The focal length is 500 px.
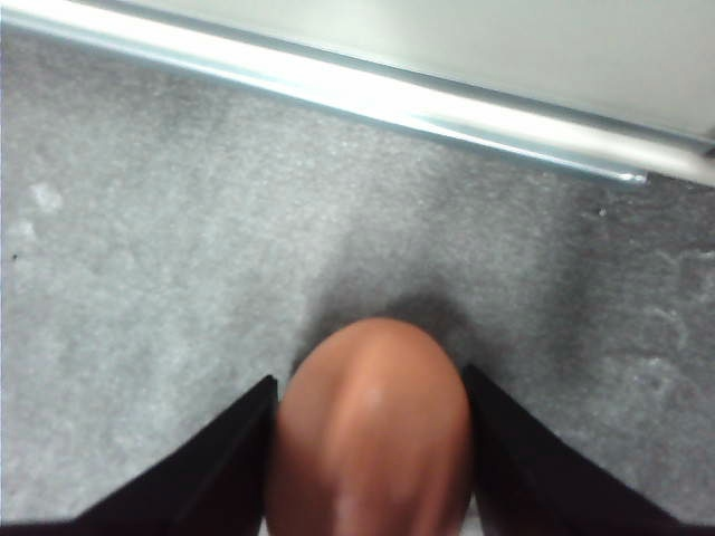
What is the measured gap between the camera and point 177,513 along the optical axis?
68 millimetres

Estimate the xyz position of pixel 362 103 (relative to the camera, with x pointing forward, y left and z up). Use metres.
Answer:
(0.116, 0.001, 0.038)

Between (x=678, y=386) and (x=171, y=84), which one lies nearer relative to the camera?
(x=678, y=386)

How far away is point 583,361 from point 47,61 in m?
0.181

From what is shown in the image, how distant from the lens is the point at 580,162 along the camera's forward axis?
111 mm

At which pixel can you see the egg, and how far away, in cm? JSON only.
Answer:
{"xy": [374, 424], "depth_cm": 9.2}

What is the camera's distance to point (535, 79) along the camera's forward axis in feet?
0.304

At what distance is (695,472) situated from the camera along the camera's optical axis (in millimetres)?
119

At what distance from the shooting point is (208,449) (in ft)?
0.278

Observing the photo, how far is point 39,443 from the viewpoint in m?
0.138

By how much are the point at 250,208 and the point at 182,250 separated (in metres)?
0.023

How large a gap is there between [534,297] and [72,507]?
0.441 ft

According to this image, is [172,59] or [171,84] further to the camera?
[171,84]

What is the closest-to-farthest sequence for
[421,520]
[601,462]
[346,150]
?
[421,520] < [601,462] < [346,150]

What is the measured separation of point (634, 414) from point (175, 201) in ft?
0.438

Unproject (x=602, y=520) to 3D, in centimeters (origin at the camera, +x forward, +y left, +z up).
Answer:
(6.5, -3.1, -3.3)

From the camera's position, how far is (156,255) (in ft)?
0.471

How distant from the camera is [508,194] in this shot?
0.135 meters
